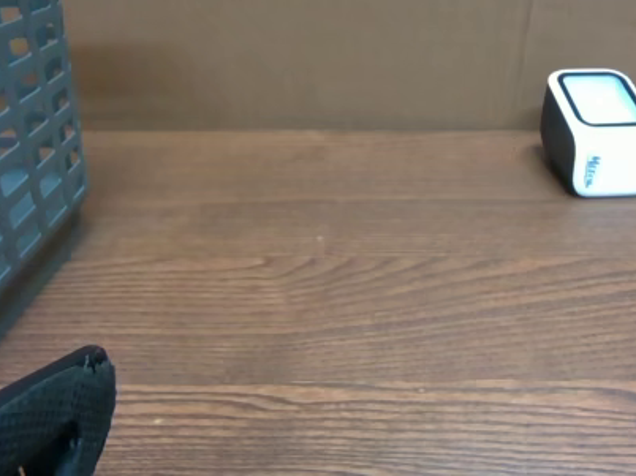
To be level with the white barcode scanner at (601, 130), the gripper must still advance 0.363 metres.
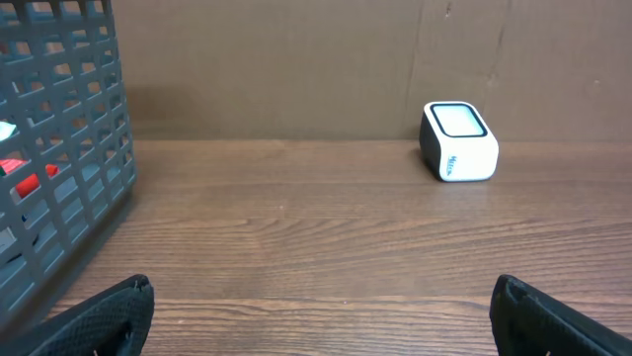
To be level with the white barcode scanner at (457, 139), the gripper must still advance 0.363 metres.
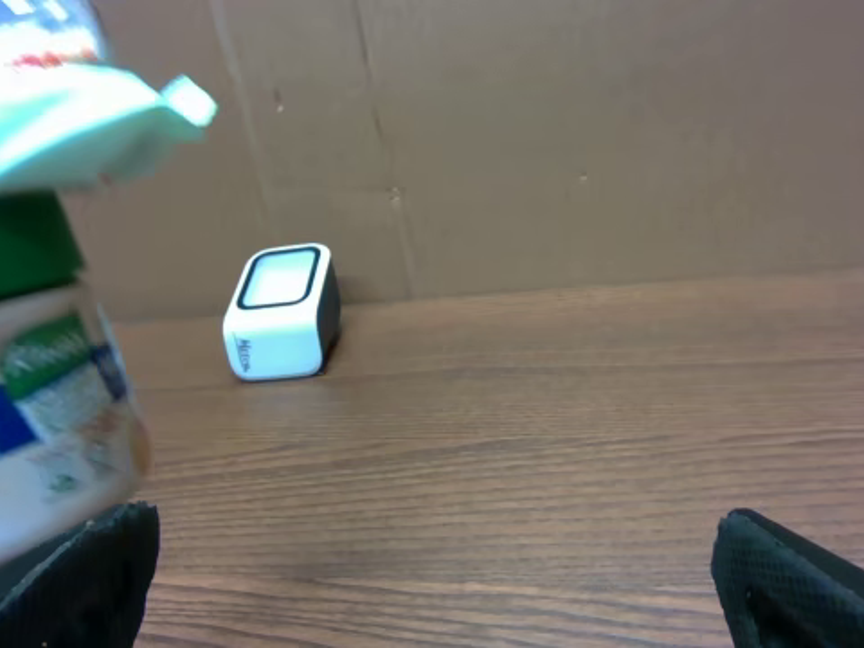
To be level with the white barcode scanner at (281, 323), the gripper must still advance 0.388 metres.
